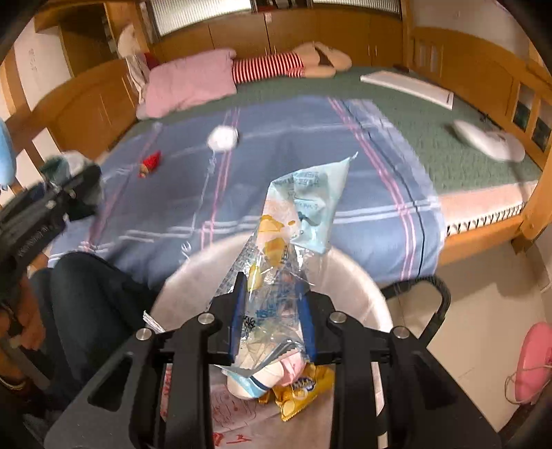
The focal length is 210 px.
Find the depth of point (294, 89). Report lengths in millimeters.
794

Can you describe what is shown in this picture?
A black gripper holds a crumpled clear plastic wrapper over an open white bin with rubbish in it, beside a wooden-framed bed with a blue striped cover.

Which is closer: the yellow packet at pixel (303, 390), the open white trash bin at pixel (365, 286)?
open white trash bin

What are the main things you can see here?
Bed, blanket, pink pillow, bin, plastic wrapper, gripper

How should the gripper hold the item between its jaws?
Pinch it firmly so it doesn't slip

How far away does point (184, 304) sit from the point where this was shot, in millimeters?
263

